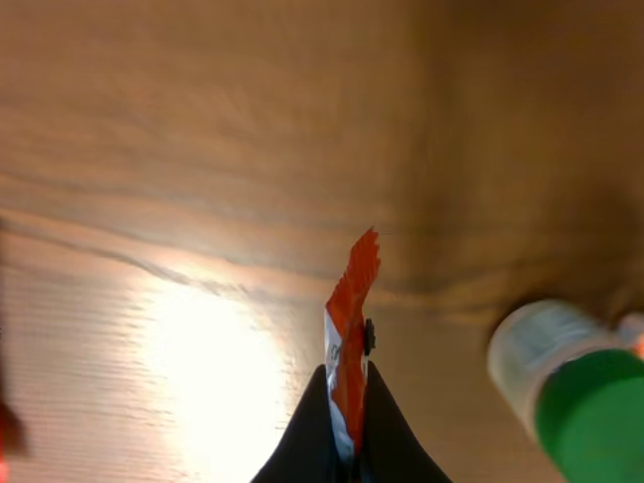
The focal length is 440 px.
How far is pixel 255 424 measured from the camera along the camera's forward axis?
0.28m

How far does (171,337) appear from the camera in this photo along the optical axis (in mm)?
260

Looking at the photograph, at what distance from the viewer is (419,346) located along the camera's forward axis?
0.26m

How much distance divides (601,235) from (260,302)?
202 millimetres

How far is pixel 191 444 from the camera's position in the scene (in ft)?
0.92

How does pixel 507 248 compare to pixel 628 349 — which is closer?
pixel 628 349

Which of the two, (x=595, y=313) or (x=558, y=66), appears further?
(x=595, y=313)

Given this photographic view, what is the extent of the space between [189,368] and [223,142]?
0.14m

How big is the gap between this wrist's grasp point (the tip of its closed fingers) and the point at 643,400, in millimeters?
160

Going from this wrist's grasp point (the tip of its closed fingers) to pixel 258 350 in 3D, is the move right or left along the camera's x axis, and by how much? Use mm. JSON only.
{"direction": "left", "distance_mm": 41}

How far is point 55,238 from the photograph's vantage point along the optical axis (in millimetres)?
244

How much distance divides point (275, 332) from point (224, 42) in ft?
0.53

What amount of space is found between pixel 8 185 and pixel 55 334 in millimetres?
88

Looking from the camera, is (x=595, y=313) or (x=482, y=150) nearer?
(x=482, y=150)

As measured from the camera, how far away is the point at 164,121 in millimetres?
229

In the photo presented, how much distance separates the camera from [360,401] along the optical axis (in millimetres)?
74

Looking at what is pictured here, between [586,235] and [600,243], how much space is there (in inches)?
0.40

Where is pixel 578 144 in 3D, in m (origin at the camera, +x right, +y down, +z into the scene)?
(0.141, -0.054, 0.233)

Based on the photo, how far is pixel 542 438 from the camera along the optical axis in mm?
195

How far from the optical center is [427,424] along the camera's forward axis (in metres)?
0.28

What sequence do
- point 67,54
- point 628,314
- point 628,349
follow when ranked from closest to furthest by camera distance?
point 628,349, point 67,54, point 628,314

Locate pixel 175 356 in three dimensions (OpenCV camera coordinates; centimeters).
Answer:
(-8.8, 6.9, 26.4)

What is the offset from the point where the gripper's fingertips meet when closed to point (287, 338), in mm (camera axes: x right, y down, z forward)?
(-23, 24, 166)

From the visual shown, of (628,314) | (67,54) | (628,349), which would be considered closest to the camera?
(628,349)

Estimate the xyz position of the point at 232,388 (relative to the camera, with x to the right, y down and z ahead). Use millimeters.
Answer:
(-55, 90, 270)

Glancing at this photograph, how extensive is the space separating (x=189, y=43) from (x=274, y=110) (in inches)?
2.07

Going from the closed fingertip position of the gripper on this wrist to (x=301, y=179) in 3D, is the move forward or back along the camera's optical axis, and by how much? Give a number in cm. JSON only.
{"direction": "forward", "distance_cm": 14.2}
